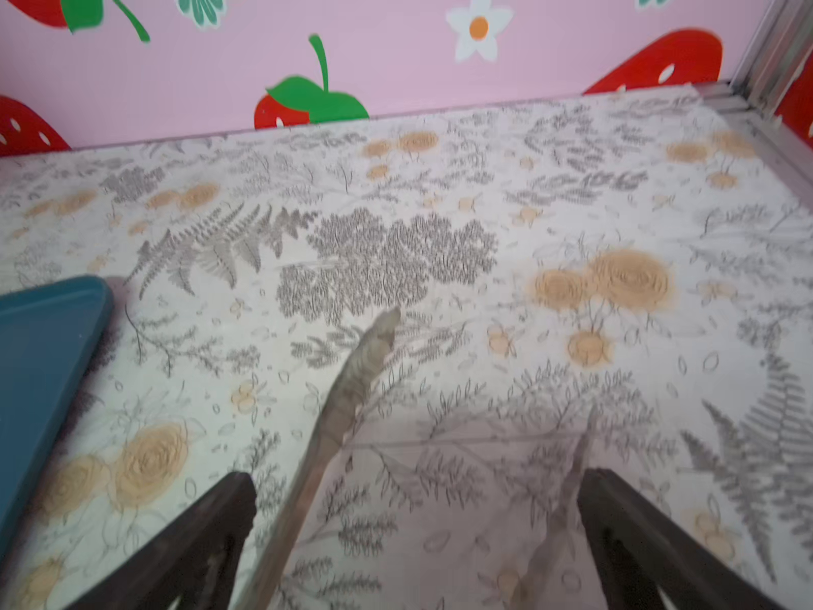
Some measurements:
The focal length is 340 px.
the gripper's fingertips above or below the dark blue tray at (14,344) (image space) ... Below
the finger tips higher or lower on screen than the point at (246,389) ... Lower
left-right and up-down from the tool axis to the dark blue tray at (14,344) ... Left by 28 centimeters and down by 4 centimeters
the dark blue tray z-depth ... 24 centimeters
